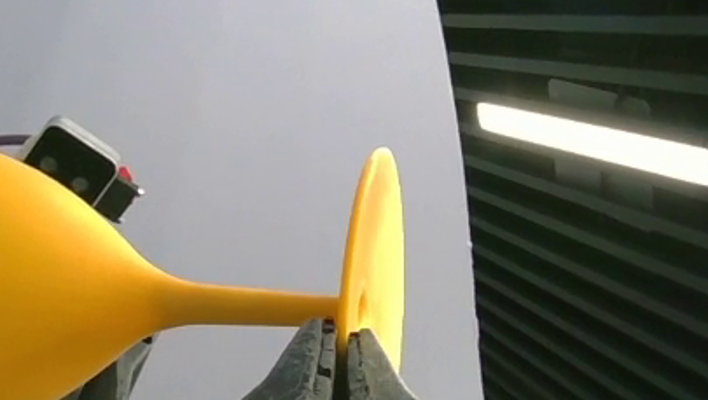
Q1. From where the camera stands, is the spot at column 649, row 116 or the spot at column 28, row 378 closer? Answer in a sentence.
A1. Pretty sure it's the spot at column 28, row 378.

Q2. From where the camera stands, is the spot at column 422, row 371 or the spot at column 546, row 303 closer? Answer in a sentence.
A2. Pretty sure it's the spot at column 422, row 371.

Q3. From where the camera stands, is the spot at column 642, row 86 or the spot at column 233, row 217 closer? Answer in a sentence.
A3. Pretty sure it's the spot at column 233, row 217.

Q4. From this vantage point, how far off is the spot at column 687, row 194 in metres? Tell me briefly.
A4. About 2.20m.

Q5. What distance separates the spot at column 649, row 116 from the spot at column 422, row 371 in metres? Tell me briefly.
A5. Straight line: 1.73m.

